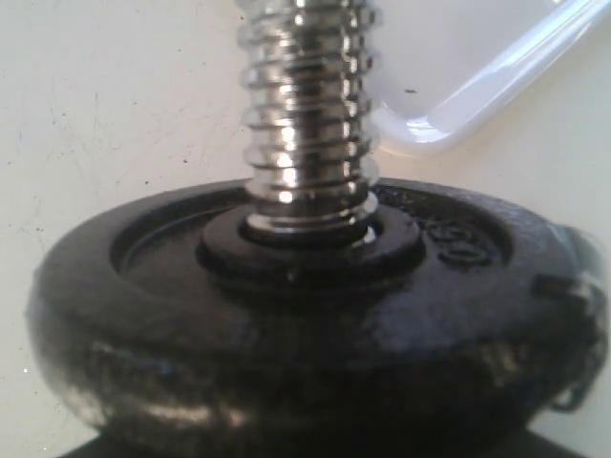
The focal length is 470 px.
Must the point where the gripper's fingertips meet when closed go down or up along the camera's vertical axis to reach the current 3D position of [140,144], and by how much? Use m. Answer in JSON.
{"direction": "up", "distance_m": 0.055}

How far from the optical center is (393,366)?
68mm

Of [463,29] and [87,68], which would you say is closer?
[87,68]

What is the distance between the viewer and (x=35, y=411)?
17.6 cm

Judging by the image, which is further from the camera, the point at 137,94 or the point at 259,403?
the point at 137,94

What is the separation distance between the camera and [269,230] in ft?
0.31

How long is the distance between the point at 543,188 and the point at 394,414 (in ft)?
0.58

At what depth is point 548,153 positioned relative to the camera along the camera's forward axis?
21.2 cm

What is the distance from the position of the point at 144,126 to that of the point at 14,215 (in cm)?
5.5

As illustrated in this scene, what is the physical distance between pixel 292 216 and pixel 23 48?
140mm

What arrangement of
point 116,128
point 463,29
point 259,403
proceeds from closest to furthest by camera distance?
point 259,403 < point 116,128 < point 463,29

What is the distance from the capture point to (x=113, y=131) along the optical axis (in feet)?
0.57

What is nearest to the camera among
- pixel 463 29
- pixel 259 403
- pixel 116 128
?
pixel 259 403

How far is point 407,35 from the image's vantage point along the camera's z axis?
0.661 feet

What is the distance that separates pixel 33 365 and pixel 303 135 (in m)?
0.15

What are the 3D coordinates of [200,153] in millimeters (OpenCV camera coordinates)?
(-39, -21, 178)

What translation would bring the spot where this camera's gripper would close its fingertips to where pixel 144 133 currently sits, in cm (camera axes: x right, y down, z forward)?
(-6.1, -6.0, 5.6)

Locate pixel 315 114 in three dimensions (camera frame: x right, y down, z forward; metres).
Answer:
(0.002, -0.017, 0.088)

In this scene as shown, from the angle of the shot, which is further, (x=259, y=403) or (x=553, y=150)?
(x=553, y=150)

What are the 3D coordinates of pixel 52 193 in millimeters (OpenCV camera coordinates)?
(-90, -5, 171)

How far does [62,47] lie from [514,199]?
19.1cm

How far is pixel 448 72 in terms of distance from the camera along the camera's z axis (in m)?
0.20

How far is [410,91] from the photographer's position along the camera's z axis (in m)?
0.20

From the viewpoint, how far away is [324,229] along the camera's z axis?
0.09 metres

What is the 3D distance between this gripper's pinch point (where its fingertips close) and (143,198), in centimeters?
8.4

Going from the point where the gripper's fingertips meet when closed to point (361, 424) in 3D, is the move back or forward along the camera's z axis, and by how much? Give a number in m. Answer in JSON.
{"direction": "back", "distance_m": 0.056}
